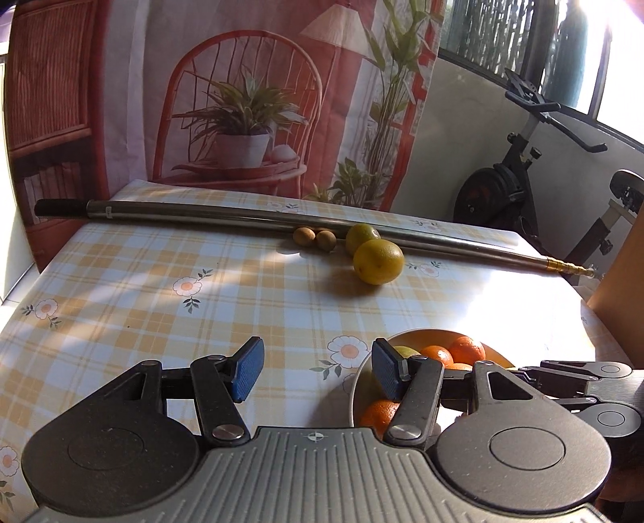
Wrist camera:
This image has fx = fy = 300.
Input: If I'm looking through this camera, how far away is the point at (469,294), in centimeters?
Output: It's about 39 cm away.
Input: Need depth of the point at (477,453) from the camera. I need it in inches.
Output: 2 in, roughly.
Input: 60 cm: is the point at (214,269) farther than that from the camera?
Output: nope
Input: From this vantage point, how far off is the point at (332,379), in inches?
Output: I'd say 10 in.
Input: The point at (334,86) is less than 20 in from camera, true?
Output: nope
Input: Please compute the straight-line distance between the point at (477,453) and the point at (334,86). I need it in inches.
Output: Just about 33 in.
